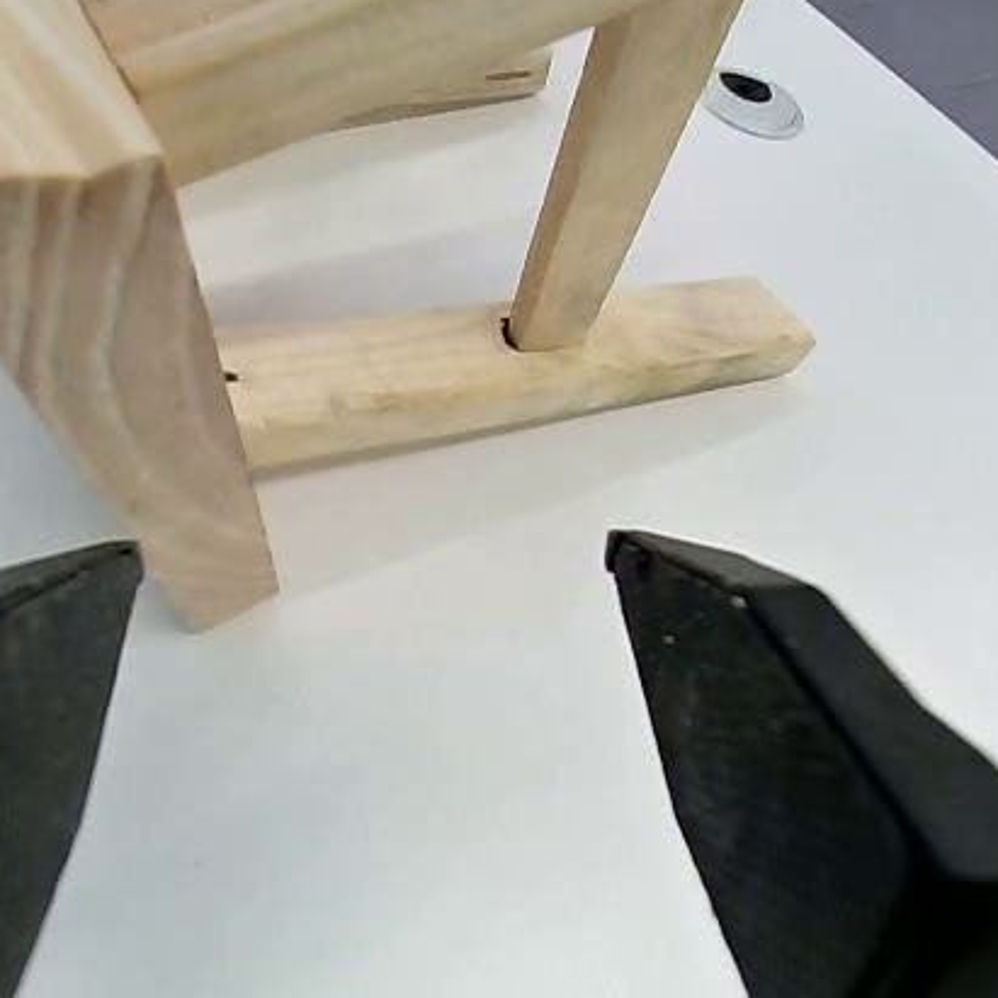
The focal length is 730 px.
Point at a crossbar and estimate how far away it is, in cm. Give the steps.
Position in the image: (615, 159)
Endpoints: (566, 125), (663, 169)
Apparent size = sqrt((663 - 566)**2 + (169 - 125)**2) = 107 px
Physical size ~ 2.6 cm
Depth = focal length * physical size / apparent size = 730 * 2.6 / 107 = 17.7 cm
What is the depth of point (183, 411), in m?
0.112
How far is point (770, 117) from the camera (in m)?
0.336
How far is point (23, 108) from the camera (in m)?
0.078
